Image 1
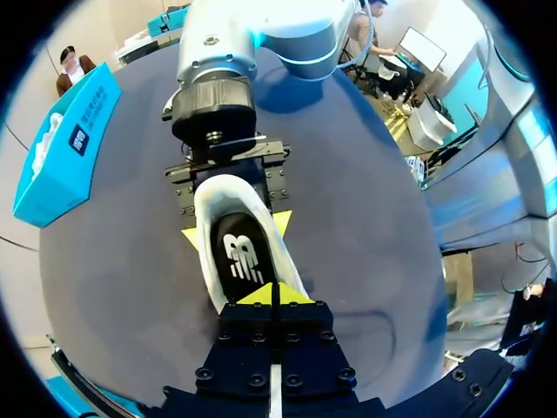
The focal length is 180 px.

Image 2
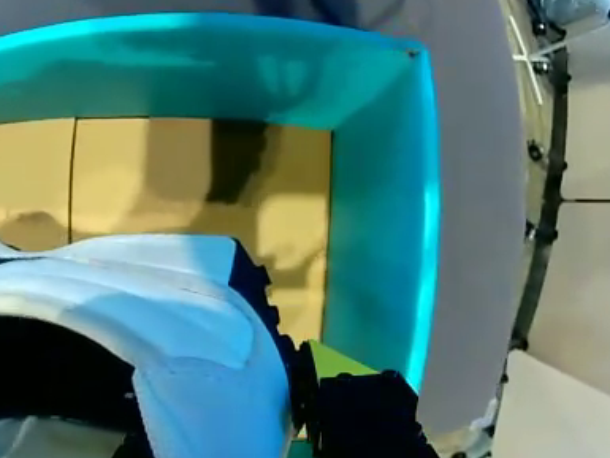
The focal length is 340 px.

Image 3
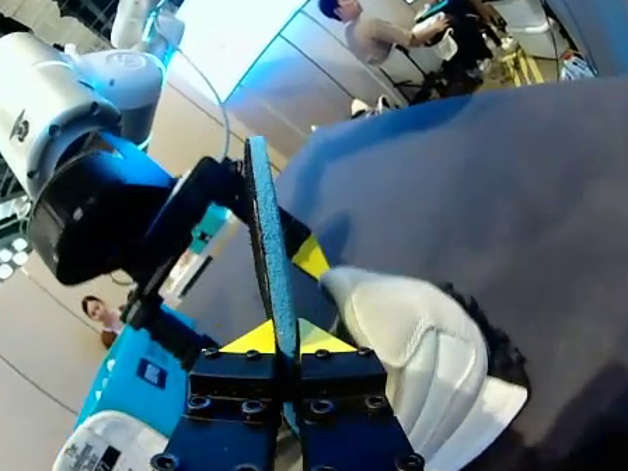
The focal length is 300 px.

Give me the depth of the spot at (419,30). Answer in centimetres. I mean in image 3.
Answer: About 147.2 cm
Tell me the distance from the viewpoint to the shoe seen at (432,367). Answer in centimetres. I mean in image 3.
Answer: About 10.4 cm
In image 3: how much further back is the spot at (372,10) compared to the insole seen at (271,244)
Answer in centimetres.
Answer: About 173.5 cm
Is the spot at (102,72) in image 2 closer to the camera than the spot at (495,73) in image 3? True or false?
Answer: True
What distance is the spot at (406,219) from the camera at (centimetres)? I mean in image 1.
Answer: About 26.1 cm
